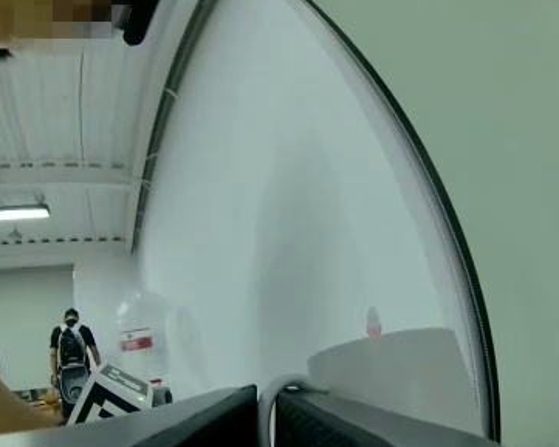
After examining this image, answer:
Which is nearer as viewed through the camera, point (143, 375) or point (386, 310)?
point (386, 310)

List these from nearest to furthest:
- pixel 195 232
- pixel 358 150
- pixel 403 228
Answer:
1. pixel 403 228
2. pixel 358 150
3. pixel 195 232

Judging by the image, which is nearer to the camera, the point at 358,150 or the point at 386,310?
the point at 386,310

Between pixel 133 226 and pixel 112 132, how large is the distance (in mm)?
1459

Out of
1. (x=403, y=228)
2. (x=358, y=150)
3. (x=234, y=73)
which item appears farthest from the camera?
(x=234, y=73)

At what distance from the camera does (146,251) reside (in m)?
2.376

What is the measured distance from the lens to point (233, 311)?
2.172ft

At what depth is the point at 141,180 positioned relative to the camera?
2200 mm

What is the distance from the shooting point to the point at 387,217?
31.4 cm

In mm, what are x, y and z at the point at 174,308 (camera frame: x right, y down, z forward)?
(-623, 481, 1234)

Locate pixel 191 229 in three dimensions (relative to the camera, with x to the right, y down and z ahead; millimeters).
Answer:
(-402, 19, 1041)

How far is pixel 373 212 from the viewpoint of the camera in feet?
1.091

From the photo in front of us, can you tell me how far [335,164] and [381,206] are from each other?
0.386 feet

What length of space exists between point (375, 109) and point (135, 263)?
416.0 cm

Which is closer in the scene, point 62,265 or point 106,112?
point 106,112

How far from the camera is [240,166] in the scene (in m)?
0.682

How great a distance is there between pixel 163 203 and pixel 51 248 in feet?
10.218

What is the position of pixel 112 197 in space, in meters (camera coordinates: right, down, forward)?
(-2.052, -0.413, 2.588)

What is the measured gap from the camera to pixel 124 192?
259.5 centimetres

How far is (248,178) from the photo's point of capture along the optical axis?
25.11 inches

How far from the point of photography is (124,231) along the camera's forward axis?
3.348 m

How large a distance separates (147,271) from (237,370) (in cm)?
203.4

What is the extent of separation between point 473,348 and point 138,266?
3.821 m
